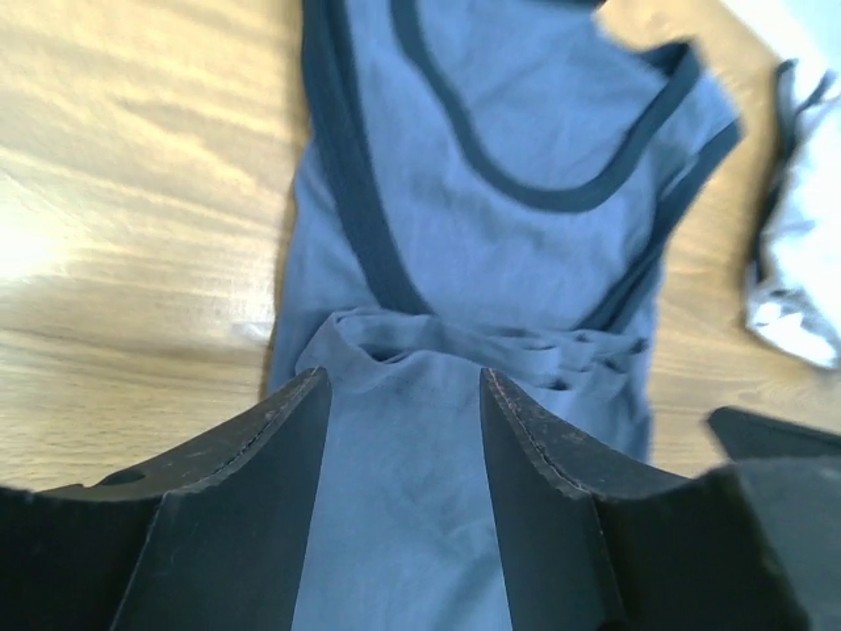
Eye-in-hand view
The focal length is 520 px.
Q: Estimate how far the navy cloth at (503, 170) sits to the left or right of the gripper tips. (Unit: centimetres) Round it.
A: 5 cm right
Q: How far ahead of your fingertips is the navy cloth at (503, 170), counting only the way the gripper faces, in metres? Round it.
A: about 0.16 m
